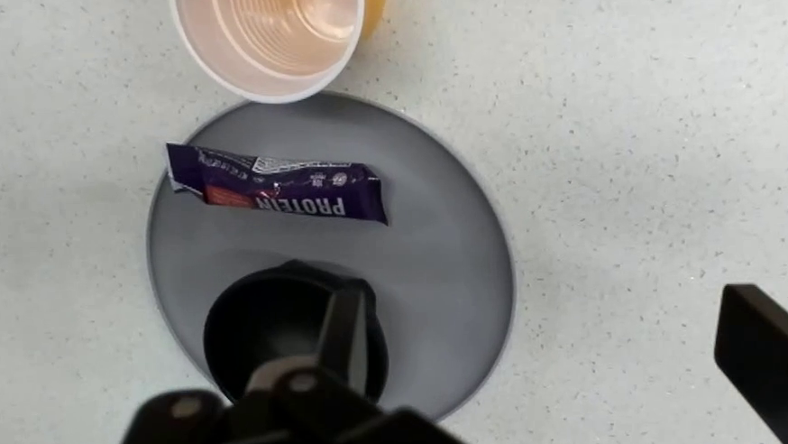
Prompt: The purple protein bar — how long is it? Use a full sentence.
Response: End to end, the purple protein bar spans about 14.5 cm.

Prompt: Please estimate how far the purple protein bar at (329, 189) lies from the round grey plate at (434, 262). Use a full sentence.
Response: A straight line from the purple protein bar at (329, 189) to the round grey plate at (434, 262) would be 8.9 cm long.

